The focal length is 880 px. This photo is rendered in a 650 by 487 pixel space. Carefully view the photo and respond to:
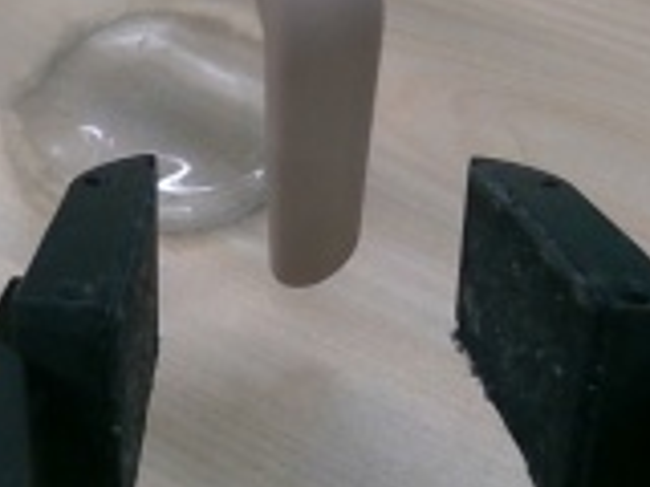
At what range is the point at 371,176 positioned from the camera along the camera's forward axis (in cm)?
21.1

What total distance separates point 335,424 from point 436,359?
2.6cm

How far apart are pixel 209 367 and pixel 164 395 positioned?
11mm

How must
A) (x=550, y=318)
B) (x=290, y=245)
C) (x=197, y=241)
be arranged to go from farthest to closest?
(x=197, y=241) > (x=290, y=245) > (x=550, y=318)

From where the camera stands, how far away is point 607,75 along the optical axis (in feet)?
0.786

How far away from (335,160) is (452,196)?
3.03 inches

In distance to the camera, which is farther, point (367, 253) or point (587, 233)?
point (367, 253)

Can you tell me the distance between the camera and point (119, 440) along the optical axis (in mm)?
75

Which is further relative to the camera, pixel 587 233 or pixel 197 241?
pixel 197 241

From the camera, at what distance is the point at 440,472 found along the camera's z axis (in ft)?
0.564

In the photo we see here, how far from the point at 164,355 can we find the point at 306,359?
2.9 centimetres

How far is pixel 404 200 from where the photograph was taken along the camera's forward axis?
8.20 inches

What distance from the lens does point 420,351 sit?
186 millimetres

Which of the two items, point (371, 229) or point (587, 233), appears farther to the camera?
point (371, 229)

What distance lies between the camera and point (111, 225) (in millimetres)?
85

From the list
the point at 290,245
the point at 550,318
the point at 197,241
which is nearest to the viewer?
the point at 550,318

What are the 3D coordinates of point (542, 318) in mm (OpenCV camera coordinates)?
(20, 7, 84)

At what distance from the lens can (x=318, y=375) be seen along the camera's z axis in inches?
7.10

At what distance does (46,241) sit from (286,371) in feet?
0.339

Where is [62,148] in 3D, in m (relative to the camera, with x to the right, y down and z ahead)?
(-0.058, -0.021, 0.189)

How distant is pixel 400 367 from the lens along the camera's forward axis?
184 millimetres

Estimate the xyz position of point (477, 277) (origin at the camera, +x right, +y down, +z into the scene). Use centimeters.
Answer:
(1.6, 0.4, 9.9)
